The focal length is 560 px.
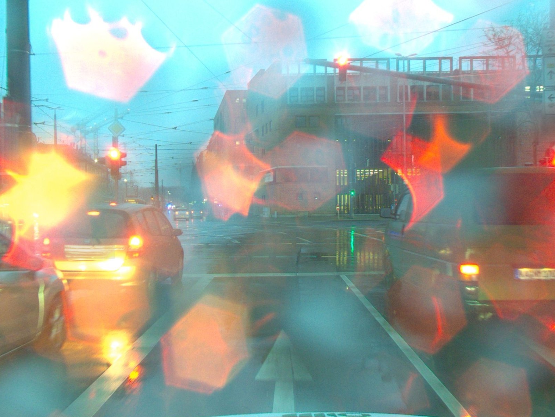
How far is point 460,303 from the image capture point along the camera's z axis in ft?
19.8

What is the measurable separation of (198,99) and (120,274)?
1188 centimetres

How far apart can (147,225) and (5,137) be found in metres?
4.39

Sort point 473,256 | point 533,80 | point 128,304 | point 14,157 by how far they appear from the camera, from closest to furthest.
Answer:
1. point 473,256
2. point 128,304
3. point 14,157
4. point 533,80

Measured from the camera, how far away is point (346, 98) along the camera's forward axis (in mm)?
74899

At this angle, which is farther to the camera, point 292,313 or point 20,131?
point 20,131

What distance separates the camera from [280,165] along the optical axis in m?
75.4

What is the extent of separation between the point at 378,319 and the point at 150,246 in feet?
11.5

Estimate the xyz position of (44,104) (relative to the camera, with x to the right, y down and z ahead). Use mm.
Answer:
(-7384, -3132, 18021)

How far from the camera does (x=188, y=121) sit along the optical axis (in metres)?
19.2

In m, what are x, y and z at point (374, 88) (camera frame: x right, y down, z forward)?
(13.26, -15.49, 75.71)

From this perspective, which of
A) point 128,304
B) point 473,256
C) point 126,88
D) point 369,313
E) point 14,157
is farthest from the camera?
point 126,88

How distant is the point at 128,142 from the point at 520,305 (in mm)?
15417

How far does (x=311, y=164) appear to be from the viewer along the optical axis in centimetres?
7512

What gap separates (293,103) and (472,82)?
54.8m

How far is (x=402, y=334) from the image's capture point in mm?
6545

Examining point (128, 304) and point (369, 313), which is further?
point (128, 304)

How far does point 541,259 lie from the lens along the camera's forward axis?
5.98 meters

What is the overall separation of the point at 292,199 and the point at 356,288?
65139 mm

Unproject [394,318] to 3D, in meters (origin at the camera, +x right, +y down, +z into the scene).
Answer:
(1.29, 1.16, 6.12)

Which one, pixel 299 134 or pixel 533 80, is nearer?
pixel 533 80

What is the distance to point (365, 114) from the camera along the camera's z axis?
74.7 metres

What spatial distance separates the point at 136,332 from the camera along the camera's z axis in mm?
8216
